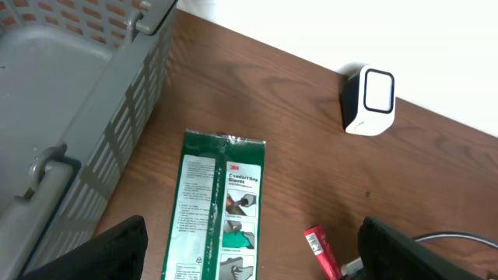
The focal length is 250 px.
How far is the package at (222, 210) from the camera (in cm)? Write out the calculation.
True size ≈ 13.6 cm
Edge pixels: (174, 204), (259, 215)
Size in the image = √((259 - 174)² + (215 - 204)²) = 86 px
Depth = focal length × true size / size in the image = 250 × 13.6 / 86 = 39.5 cm
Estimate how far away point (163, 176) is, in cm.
39.6
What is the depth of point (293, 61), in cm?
56.3
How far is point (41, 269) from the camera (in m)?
0.058
